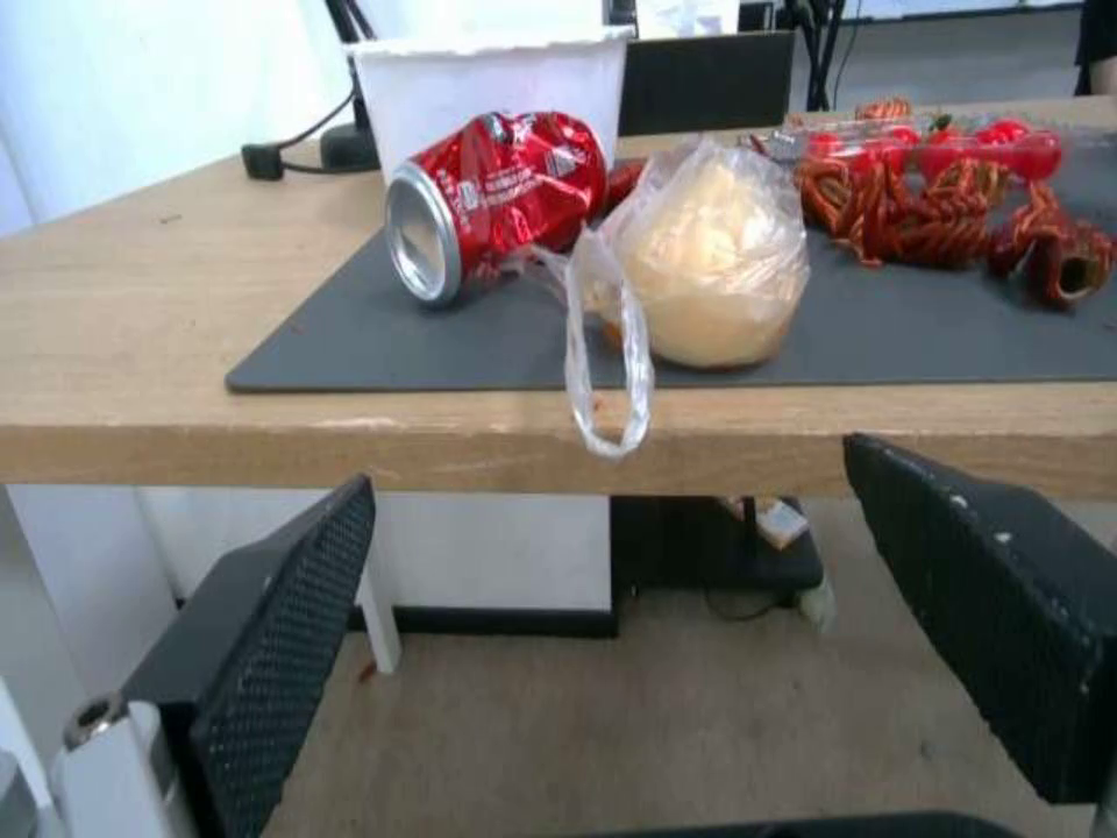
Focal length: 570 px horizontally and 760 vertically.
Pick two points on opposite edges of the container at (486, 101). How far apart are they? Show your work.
True size: about 18.8 cm
Opposite edges: (368, 107), (620, 95)
Size in pixels = sqrt((620 - 368)^2 + (107 - 95)^2) = 252 px
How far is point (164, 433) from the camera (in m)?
0.26
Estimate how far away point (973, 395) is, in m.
0.23
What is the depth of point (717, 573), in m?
1.21
